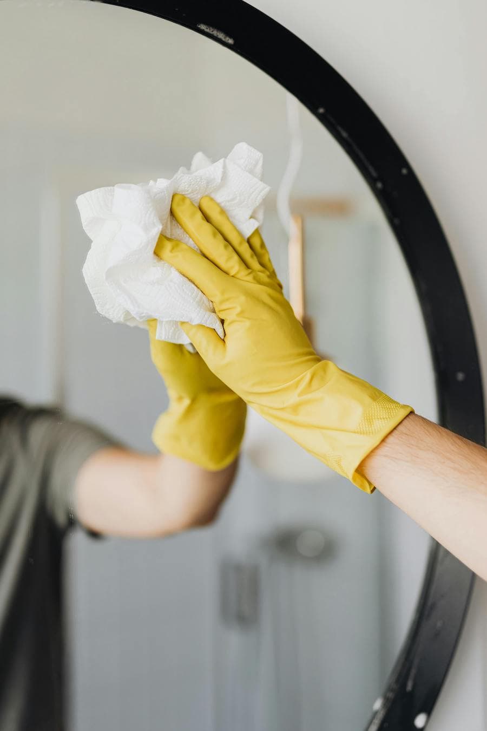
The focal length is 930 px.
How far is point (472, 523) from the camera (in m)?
0.699
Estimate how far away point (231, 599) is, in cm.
81.9
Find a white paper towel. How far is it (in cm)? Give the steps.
Pixel: (139, 235)
Opposite edges: (98, 311), (248, 145)
Size in pixels = sqrt((248 - 98)^2 + (311 - 145)^2) = 224 px
Actual size ≈ 16.9 cm
Depth = focal length * actual size / size in pixels = 930 * 16.9 / 224 = 70.2 cm
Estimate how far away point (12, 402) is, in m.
0.752
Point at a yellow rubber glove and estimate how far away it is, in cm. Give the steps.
Pixel: (275, 346)
Opposite edges: (171, 206), (373, 488)
Size in pixels = sqrt((373 - 171)^2 + (488 - 206)^2) = 347 px
Actual size ≈ 27.1 cm
Depth = focal length * actual size / size in pixels = 930 * 27.1 / 347 = 72.6 cm
